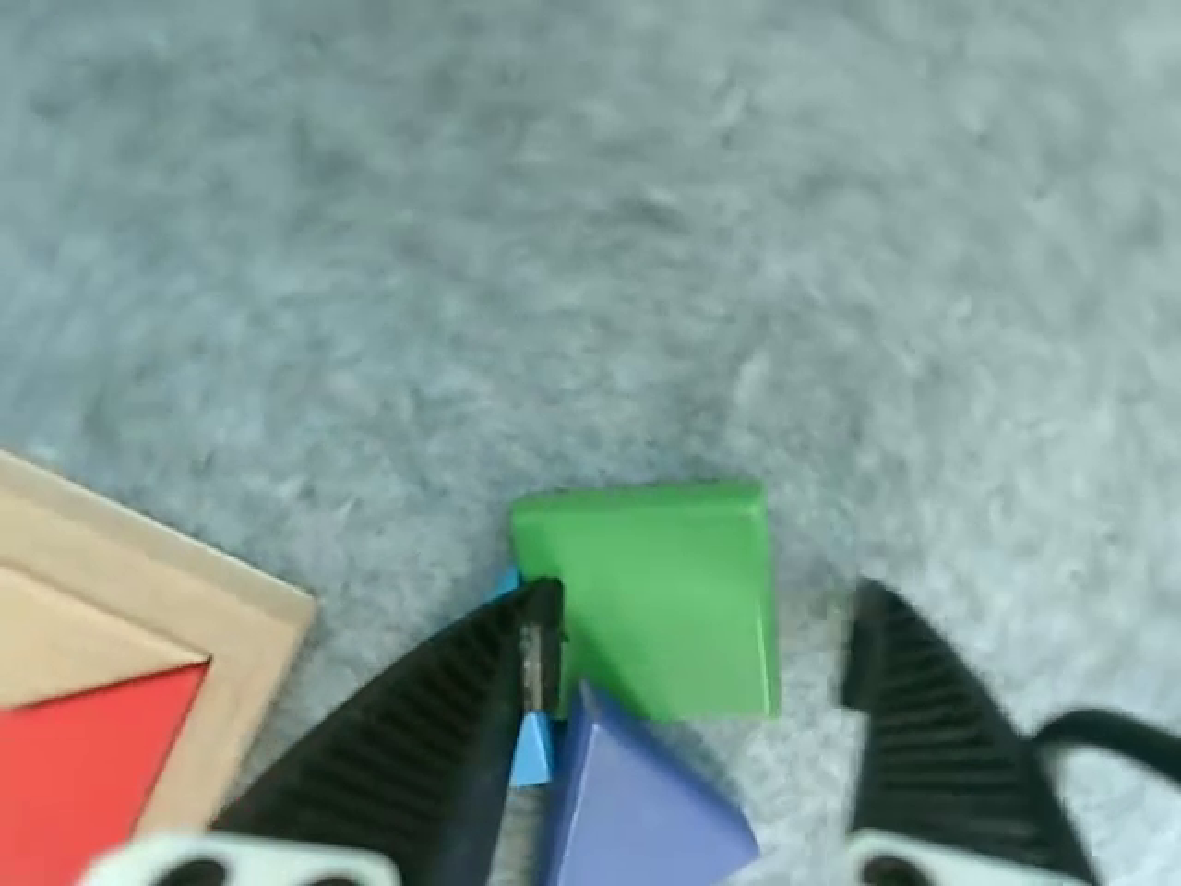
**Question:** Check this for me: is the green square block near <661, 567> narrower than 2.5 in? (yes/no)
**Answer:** Yes.

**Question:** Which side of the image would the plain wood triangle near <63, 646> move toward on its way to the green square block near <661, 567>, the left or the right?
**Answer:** Right.

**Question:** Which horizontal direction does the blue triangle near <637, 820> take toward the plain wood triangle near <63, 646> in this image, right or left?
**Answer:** Left.

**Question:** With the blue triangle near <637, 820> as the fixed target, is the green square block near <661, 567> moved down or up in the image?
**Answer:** Down.

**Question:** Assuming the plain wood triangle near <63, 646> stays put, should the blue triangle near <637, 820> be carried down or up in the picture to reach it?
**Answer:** Up.

